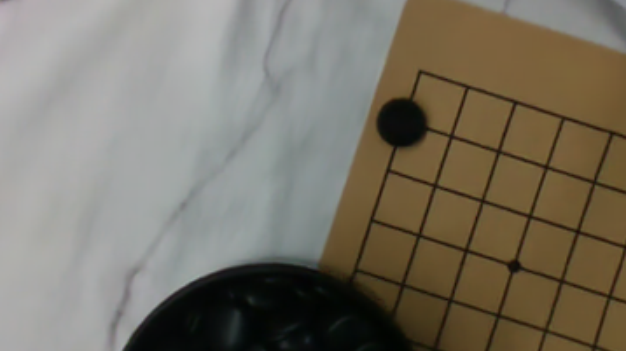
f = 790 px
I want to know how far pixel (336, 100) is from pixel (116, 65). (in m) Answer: 0.098 m.
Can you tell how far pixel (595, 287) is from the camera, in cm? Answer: 34.7 cm.
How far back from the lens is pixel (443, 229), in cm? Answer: 35.1 cm.
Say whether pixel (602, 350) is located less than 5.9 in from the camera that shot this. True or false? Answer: False.
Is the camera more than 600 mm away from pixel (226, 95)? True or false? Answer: False.
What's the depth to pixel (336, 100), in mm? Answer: 351 mm.
